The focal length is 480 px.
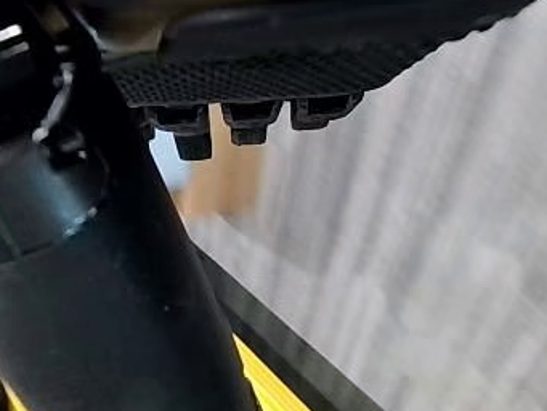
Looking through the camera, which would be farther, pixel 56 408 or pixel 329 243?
pixel 329 243

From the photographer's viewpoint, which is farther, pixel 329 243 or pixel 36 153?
pixel 329 243

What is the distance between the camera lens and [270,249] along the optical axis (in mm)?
1095

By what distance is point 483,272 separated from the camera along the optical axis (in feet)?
2.40

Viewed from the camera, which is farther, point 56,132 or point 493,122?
point 493,122

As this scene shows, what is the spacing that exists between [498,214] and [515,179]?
0.167ft

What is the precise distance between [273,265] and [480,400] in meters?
0.49

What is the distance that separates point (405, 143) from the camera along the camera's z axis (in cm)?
81.1

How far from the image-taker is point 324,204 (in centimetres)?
95.3

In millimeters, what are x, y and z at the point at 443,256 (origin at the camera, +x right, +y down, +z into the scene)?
(255, 80, 778)

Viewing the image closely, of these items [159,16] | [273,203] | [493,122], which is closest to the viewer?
[159,16]

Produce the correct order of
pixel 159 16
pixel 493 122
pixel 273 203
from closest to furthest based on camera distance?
pixel 159 16, pixel 493 122, pixel 273 203

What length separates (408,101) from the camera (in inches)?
31.63

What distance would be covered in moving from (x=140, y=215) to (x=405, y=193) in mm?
781

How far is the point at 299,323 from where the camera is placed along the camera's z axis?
1047 millimetres

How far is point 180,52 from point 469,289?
0.76 meters

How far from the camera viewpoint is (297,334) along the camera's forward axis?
1050 millimetres

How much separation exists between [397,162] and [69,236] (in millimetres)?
798

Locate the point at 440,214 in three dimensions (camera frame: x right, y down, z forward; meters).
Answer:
(0.246, 0.017, 0.775)

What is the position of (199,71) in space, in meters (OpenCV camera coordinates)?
(-0.011, -0.019, 0.072)

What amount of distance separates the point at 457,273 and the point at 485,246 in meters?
0.06

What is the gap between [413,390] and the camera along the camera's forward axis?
83.6 cm

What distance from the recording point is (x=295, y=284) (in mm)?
1039
